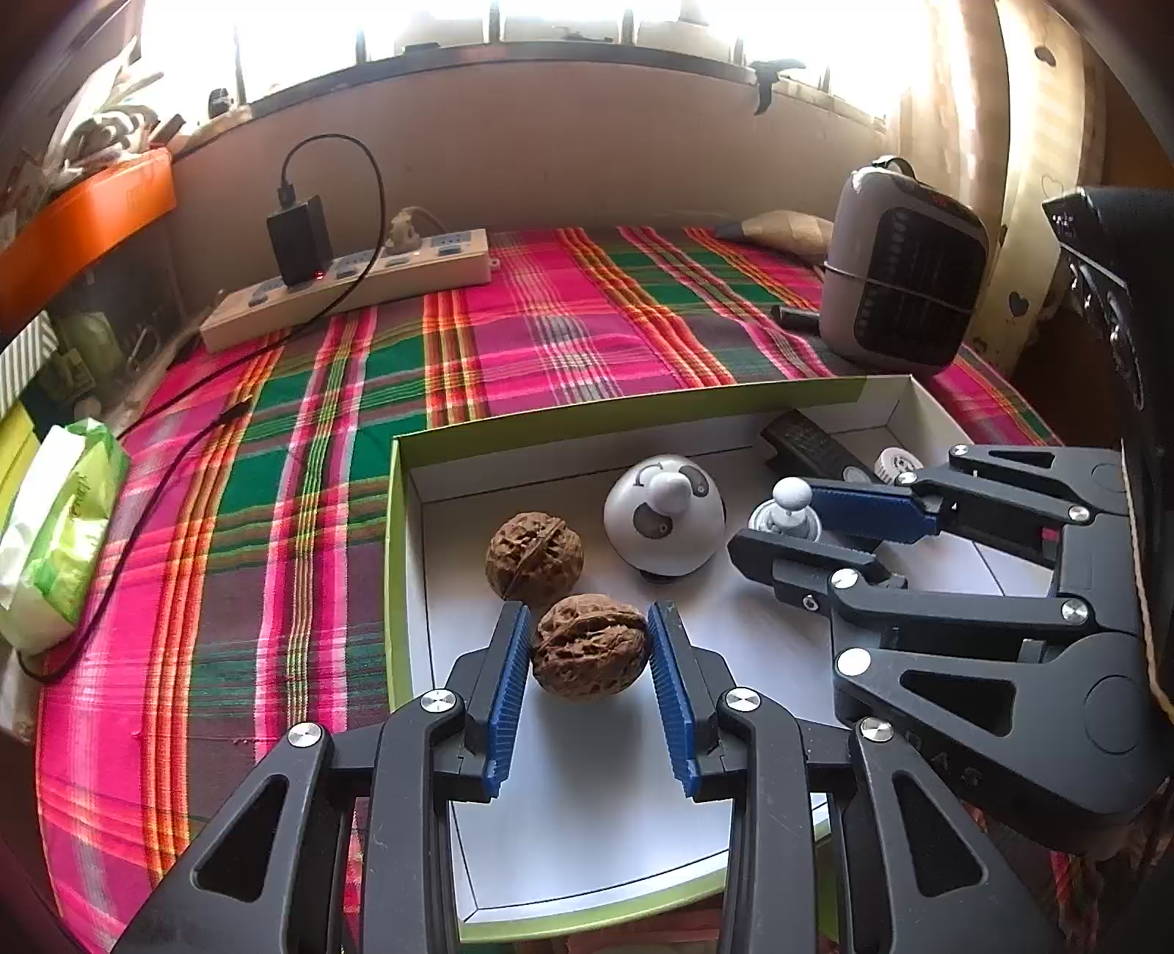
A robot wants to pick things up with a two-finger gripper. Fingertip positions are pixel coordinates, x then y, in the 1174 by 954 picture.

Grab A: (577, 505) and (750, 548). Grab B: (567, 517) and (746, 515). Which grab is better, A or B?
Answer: B

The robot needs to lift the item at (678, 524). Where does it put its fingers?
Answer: [[585, 516], [735, 524]]

